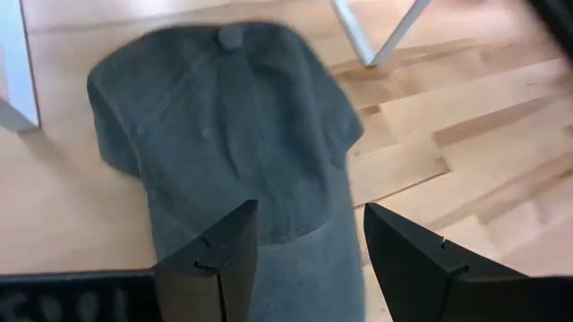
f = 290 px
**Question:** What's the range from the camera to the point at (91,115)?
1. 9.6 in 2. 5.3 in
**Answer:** 1.

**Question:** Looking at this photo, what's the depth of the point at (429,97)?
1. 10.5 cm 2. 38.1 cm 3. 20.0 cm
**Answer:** 2.

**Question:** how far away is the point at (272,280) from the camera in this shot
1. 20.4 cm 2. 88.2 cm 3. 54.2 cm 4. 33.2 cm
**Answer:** 1.

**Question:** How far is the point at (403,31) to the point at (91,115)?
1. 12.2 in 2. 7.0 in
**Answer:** 1.

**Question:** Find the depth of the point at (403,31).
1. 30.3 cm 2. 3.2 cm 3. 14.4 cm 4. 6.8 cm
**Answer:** 1.

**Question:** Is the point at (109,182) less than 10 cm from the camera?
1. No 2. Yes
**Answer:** 1.

